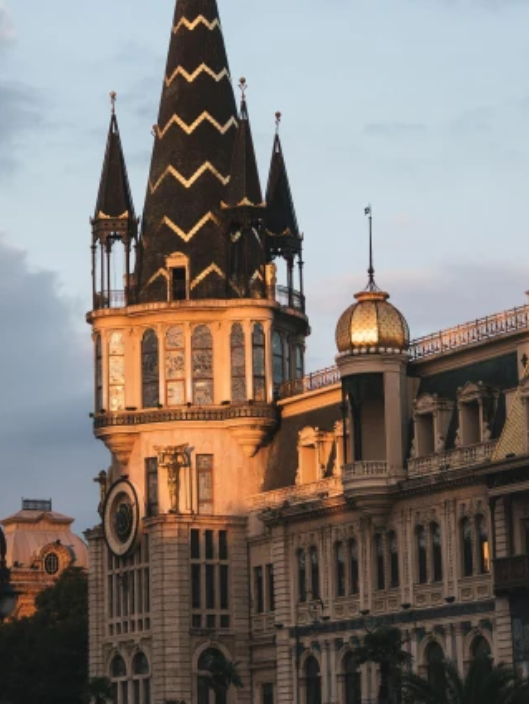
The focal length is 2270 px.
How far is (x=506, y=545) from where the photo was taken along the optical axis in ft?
249

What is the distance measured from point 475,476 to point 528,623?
219 inches

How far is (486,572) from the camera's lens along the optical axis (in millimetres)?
77291

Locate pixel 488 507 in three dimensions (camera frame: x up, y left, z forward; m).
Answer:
(-5.28, -7.58, 77.19)

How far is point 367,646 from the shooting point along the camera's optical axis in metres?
76.2

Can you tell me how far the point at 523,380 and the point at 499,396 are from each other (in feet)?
13.7

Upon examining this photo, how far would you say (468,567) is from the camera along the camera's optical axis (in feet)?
258

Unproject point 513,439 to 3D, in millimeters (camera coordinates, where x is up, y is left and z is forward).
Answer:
(-2910, -8240, 75468)

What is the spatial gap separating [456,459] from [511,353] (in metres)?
4.14

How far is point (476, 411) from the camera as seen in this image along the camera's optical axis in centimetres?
7999

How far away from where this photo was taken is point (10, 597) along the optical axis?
128ft

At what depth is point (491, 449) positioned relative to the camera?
253 feet

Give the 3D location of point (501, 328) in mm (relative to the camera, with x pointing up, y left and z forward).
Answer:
(819, -8334, 79961)

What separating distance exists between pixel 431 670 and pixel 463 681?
16.3 m

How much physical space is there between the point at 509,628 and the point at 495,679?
18.2 metres

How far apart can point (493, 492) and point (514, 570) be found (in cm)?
282

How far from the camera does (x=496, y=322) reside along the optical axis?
263ft

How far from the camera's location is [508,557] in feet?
245
